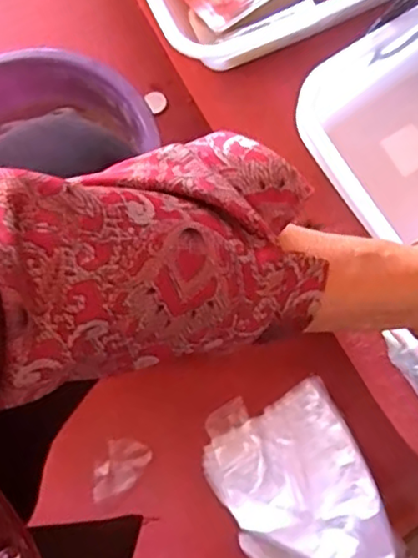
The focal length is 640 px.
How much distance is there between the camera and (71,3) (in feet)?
2.93

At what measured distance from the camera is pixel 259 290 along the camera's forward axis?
0.27m

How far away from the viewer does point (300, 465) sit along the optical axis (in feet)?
2.20

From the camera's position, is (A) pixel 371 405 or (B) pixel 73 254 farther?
(A) pixel 371 405

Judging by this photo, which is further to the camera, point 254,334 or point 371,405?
point 371,405

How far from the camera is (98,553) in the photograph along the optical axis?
14.91 inches

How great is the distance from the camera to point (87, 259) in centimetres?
23.6

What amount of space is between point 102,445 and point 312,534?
0.771ft

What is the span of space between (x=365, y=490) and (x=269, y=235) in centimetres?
44.3

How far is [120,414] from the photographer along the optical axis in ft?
2.37

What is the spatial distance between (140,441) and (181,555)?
11.8 cm

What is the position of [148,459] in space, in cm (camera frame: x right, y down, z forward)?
(-6.2, 18.7, 71.5)

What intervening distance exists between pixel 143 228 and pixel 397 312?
5.78 inches

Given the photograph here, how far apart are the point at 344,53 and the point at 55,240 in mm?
365

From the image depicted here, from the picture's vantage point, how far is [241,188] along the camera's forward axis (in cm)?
27.3

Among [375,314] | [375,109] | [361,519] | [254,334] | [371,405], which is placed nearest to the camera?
[254,334]

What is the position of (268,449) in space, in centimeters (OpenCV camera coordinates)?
(6.3, 17.4, 69.0)

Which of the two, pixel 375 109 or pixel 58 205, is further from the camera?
pixel 375 109

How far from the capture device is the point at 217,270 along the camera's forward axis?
0.26 meters

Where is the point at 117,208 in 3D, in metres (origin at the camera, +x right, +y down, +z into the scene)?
(-0.034, -0.027, 0.244)

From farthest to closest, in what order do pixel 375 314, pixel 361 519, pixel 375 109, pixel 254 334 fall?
1. pixel 361 519
2. pixel 375 109
3. pixel 375 314
4. pixel 254 334

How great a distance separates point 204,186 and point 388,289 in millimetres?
105

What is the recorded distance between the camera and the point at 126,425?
0.72m
